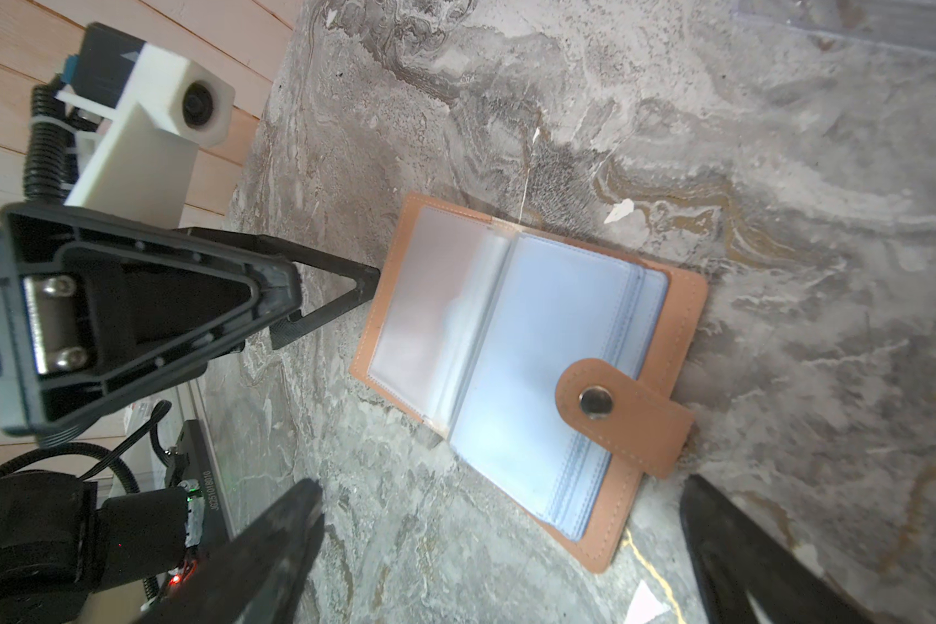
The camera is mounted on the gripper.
Determine how far the end effector tips are from the tan card holder @ (511, 363). Give it in millimetres. Number only.
63
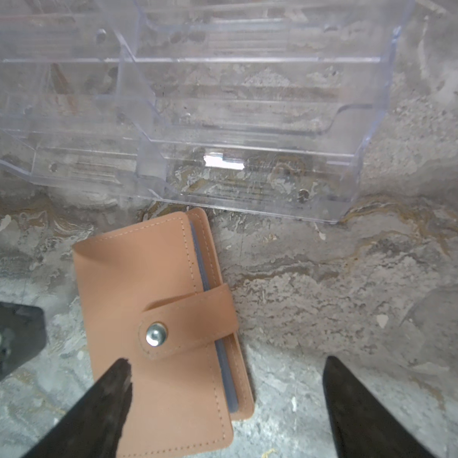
Determine how far the end effector tips are from the single metal snap @ (156, 333). Give it in millimetres. Number only.
45
